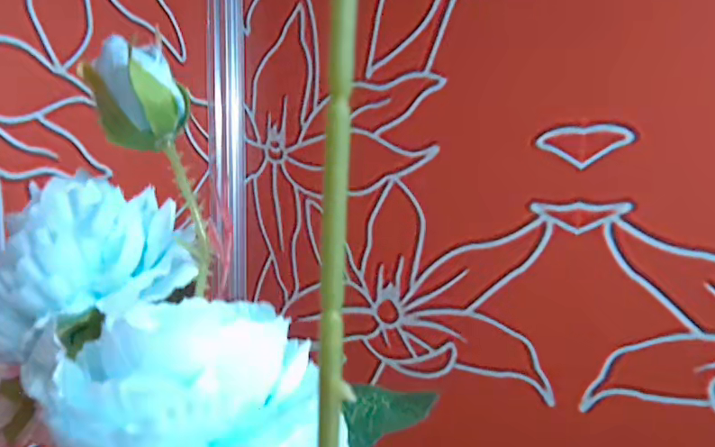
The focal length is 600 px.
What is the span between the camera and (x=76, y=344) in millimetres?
171

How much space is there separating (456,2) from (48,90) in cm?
42.0

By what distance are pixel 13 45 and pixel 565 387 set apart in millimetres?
615

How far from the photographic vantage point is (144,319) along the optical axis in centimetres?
14.0

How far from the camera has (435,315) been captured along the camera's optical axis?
0.67 meters

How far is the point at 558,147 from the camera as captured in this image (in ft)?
2.00

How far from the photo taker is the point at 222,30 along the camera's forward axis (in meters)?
0.80

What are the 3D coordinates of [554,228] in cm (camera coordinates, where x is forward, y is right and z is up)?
(61.2, 19.1, -0.9)

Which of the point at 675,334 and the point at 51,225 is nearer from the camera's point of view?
the point at 51,225

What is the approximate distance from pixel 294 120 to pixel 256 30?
0.12 m

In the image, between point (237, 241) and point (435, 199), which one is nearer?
point (435, 199)

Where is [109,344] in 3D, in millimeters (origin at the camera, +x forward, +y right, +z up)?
(136, -58, -27)

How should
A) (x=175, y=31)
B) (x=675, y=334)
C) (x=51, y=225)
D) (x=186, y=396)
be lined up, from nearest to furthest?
(x=186, y=396) → (x=51, y=225) → (x=675, y=334) → (x=175, y=31)

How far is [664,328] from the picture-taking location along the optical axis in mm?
562

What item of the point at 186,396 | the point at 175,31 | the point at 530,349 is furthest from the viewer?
the point at 175,31

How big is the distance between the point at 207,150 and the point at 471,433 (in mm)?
465

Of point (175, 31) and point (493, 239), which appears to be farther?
point (175, 31)

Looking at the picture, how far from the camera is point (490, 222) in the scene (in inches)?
25.38

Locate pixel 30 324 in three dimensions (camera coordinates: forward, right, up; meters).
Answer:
(0.170, -0.097, -0.028)

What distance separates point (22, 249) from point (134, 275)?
0.104 ft

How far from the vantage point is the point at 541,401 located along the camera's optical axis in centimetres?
61.6

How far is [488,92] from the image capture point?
2.123ft

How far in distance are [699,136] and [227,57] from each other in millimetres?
541
